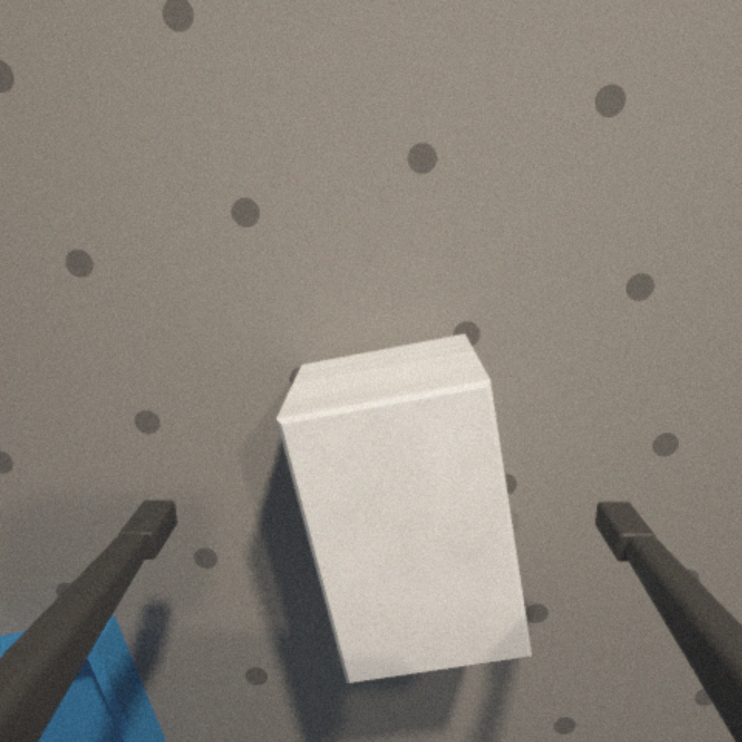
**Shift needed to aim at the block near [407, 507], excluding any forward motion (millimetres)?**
Right 6 millimetres; up 6 millimetres

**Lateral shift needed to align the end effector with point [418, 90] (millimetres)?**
Right 9 millimetres

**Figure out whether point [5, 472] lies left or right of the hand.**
Left

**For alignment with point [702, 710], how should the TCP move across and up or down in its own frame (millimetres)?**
Right 120 millimetres; down 107 millimetres

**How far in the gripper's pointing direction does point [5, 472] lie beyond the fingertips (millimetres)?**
41 millimetres

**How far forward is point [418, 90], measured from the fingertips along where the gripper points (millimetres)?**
41 millimetres

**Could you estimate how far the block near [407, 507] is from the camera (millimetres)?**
146 millimetres

